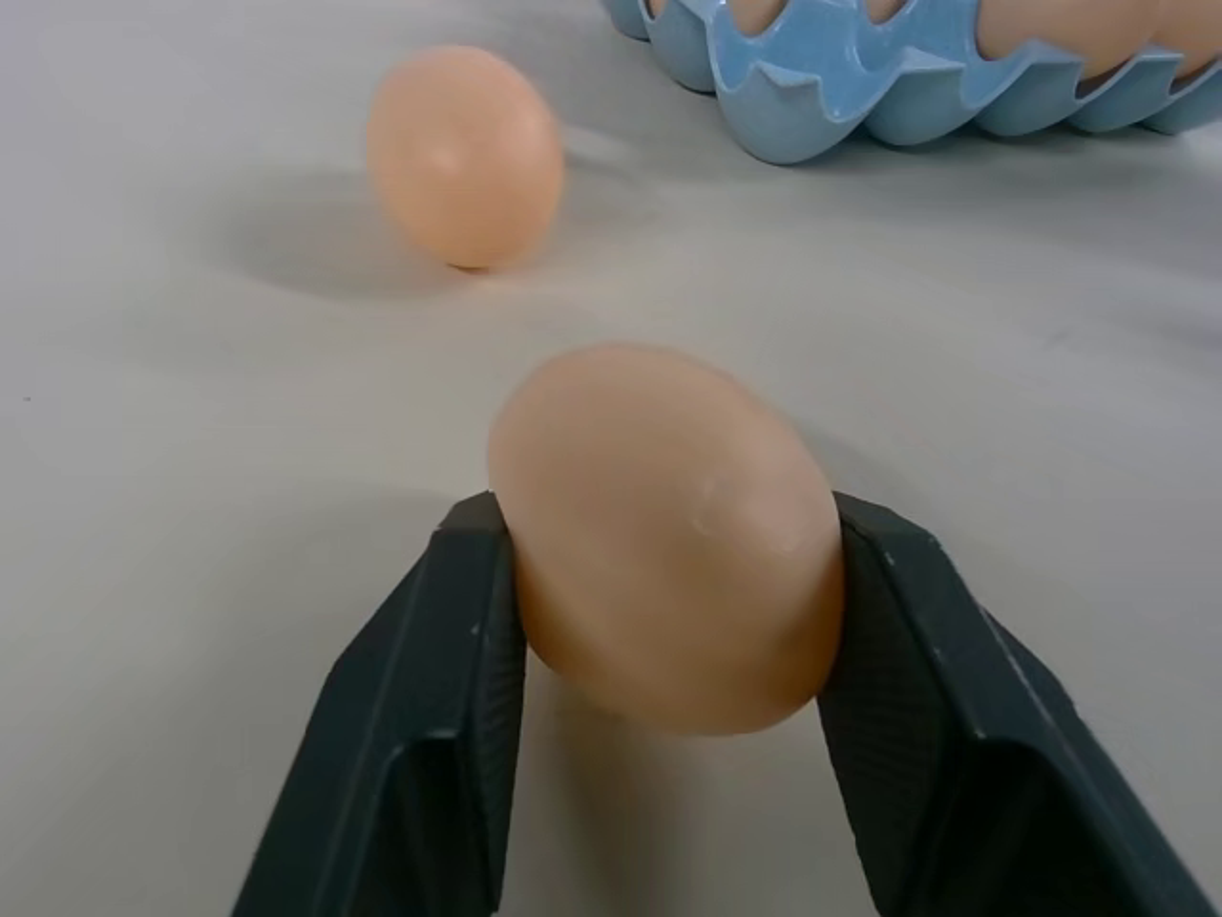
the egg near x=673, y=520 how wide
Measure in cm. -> 3.6 cm.
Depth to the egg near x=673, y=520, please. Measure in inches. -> 3.0 in.
